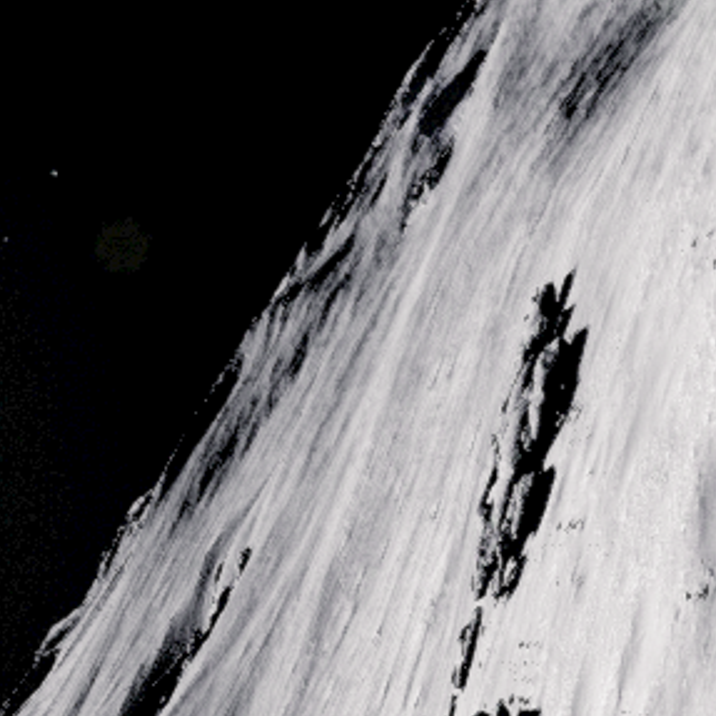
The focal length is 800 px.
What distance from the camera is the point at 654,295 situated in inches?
355

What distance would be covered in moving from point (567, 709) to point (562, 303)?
482 inches

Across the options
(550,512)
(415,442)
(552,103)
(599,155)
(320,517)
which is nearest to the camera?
(550,512)

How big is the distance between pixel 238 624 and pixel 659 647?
73518 mm

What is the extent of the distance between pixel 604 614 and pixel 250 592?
7626 centimetres

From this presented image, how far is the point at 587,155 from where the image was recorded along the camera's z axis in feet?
91.4

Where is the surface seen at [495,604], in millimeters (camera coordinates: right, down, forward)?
(1757, 3130, 12064)

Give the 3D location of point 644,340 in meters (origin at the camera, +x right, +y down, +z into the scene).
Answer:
(2.88, -0.29, 8.72)

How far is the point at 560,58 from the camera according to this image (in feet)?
228

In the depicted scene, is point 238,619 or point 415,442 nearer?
point 415,442

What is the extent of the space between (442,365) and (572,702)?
3197 cm

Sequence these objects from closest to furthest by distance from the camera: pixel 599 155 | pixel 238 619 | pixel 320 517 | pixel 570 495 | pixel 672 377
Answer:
pixel 672 377
pixel 570 495
pixel 599 155
pixel 320 517
pixel 238 619

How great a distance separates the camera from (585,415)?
35.4 feet

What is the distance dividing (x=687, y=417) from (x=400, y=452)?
34.5m

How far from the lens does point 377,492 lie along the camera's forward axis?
42135 millimetres

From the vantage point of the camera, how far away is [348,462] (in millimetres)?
65715

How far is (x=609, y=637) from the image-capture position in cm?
650

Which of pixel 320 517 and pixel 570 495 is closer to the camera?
pixel 570 495

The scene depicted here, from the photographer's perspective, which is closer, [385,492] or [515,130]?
[385,492]

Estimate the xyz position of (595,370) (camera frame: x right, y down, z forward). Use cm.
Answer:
(305, 2, 1121)

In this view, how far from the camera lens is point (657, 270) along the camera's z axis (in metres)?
9.47

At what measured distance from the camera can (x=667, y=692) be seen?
501cm

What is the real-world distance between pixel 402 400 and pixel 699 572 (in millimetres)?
40871
